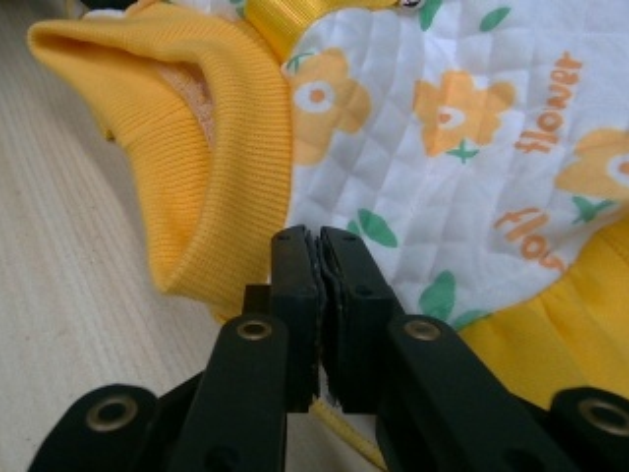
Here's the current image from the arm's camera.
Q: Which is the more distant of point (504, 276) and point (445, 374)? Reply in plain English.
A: Point (504, 276).
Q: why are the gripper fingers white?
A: They aren't white, the gripper fingers are black.
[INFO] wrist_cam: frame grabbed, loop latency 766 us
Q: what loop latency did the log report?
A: The log reported a loop latency of 766 us.
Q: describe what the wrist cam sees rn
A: A black gripper is over a quilted white garment with an orange flower print and yellow ribbed trim, lying on a light wood-grain surface.
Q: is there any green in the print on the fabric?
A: Yes, the print has green leaves on it.
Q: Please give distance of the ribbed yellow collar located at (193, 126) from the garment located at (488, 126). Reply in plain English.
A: Straight line: 83 mm.
